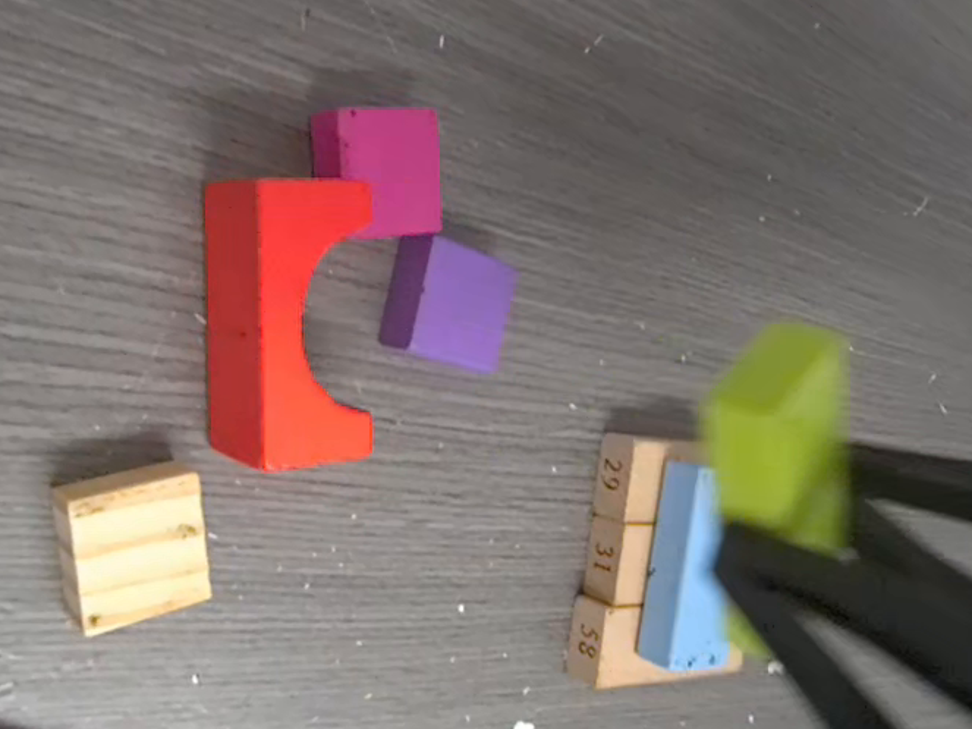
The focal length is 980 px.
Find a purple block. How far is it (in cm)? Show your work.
Location: (450, 286)
Endpoints: (434, 360), (463, 245)
Span in pixels = √((463 − 434)² + (360 − 245)²) = 119 px
Real span ≈ 2.9 cm
Depth = focal length × real span / span in pixels = 980 × 2.9 / 119 = 23.9 cm
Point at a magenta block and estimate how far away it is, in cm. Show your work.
Location: (373, 145)
Endpoints: (315, 175), (438, 169)
Span in pixels = √((438 − 315)² + (175 − 169)²) = 123 px
Real span ≈ 3.2 cm
Depth = focal length × real span / span in pixels = 980 × 3.2 / 123 = 25.5 cm
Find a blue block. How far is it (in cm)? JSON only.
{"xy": [685, 635], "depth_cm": 30.8}
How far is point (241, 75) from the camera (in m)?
0.236
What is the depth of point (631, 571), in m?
0.313
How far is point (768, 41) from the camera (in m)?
0.351
